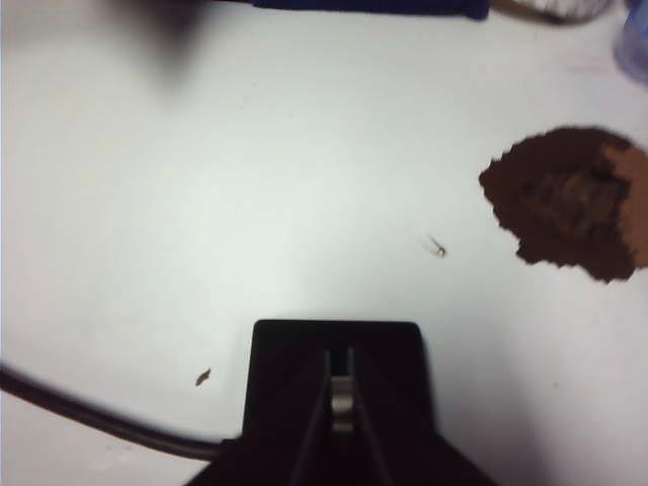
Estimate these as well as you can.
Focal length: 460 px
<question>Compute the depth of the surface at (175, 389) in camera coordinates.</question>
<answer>14 centimeters</answer>
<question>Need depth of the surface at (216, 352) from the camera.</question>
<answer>15 centimeters</answer>
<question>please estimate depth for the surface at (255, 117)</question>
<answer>21 centimeters</answer>
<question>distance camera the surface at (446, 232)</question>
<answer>19 centimeters</answer>
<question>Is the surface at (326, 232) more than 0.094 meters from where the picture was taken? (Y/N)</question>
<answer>Y</answer>
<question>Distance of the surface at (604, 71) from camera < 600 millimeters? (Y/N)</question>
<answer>Y</answer>
